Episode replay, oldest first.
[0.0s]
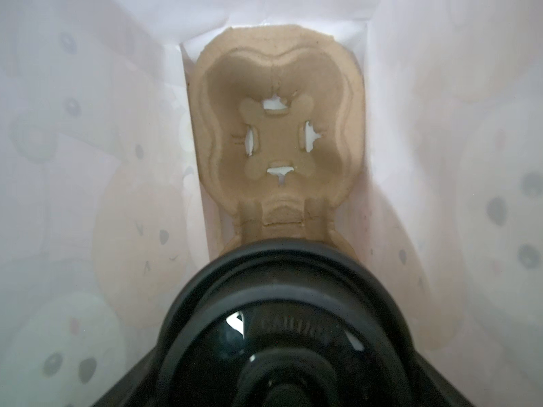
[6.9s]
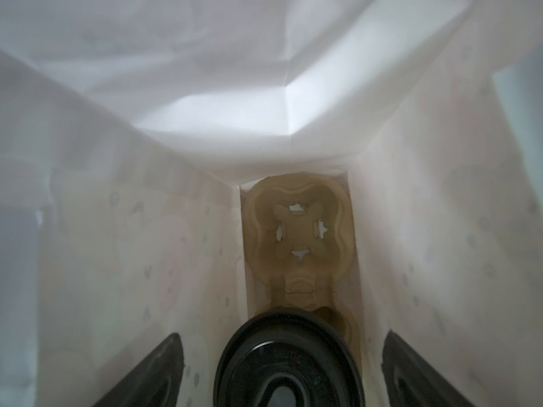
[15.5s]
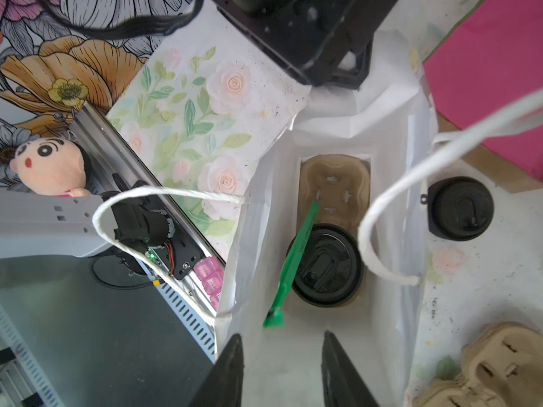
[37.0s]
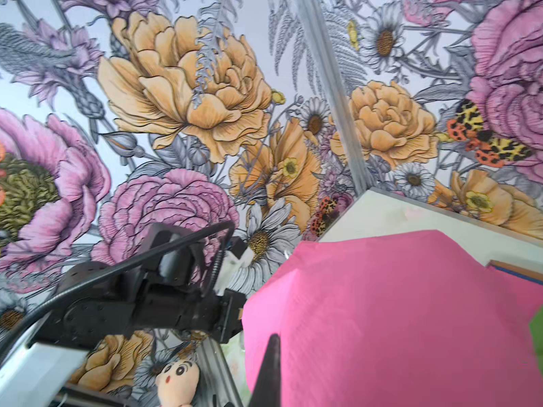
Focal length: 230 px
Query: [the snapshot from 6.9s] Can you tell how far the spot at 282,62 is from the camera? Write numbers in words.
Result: Sixty-six millimetres
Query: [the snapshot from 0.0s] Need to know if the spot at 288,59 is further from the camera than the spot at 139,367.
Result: Yes
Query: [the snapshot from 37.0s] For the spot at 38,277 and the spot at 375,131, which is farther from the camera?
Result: The spot at 375,131
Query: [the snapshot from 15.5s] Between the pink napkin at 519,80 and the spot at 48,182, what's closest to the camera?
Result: The pink napkin at 519,80
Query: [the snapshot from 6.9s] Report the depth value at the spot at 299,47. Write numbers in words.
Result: Sixty-one millimetres
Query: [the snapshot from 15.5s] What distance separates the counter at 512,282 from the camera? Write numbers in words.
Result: Three hundred eighteen millimetres
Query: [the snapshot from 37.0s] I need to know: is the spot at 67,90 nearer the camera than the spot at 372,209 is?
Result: Yes
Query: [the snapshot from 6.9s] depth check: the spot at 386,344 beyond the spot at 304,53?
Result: Yes
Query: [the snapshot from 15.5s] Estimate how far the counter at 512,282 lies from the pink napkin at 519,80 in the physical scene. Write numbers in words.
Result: Two hundred sixty-six millimetres
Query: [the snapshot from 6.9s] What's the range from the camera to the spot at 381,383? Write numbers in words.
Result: One hundred thirty-six millimetres
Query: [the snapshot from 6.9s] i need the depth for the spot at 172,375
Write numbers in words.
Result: Eighty-three millimetres
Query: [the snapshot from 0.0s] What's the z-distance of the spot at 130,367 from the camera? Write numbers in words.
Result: One hundred twenty-five millimetres
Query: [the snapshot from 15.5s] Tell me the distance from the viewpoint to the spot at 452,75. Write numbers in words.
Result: Three hundred eleven millimetres
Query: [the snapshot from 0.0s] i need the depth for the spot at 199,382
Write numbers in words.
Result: Sixty-six millimetres
